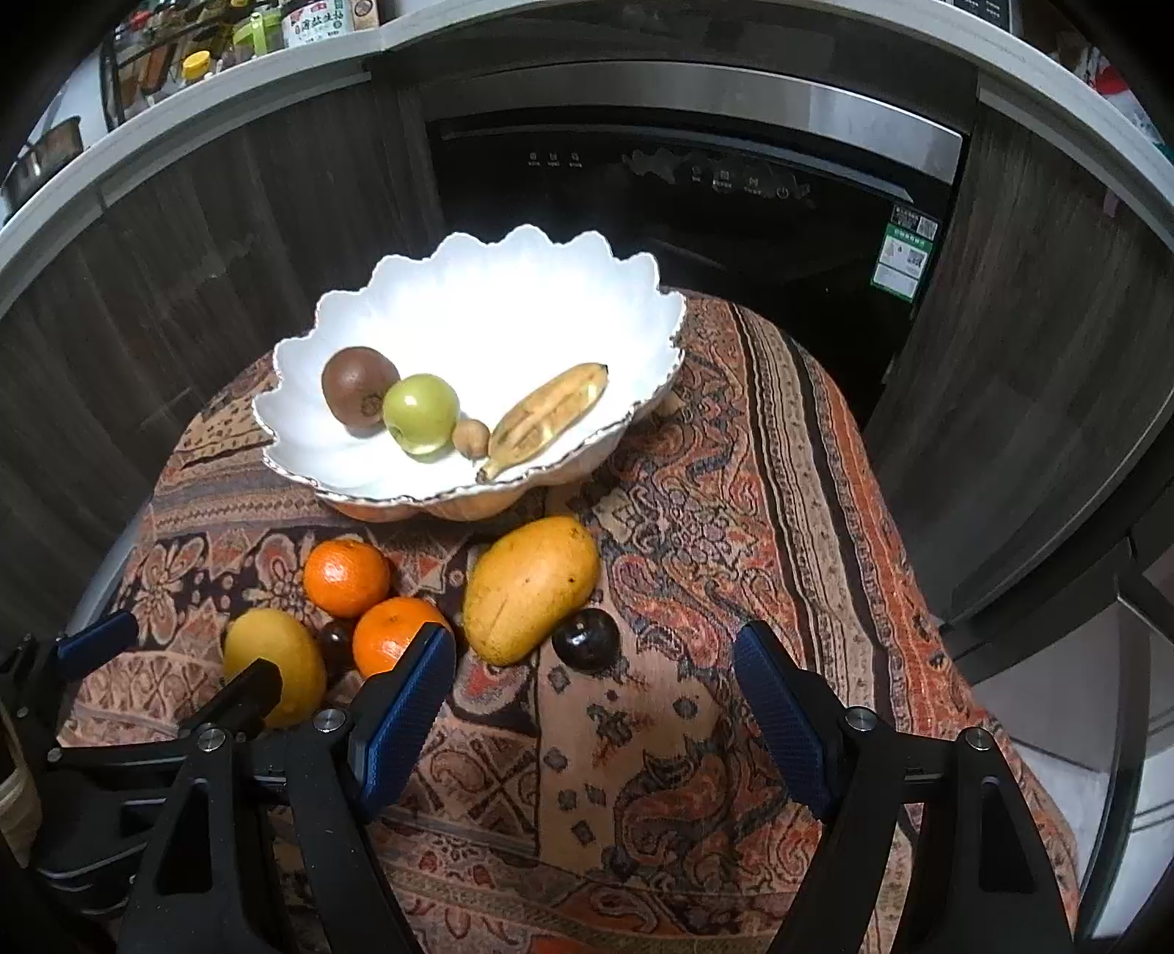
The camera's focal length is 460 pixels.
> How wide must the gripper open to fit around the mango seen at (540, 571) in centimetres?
4.6 centimetres
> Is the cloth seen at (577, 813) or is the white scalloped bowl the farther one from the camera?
The white scalloped bowl
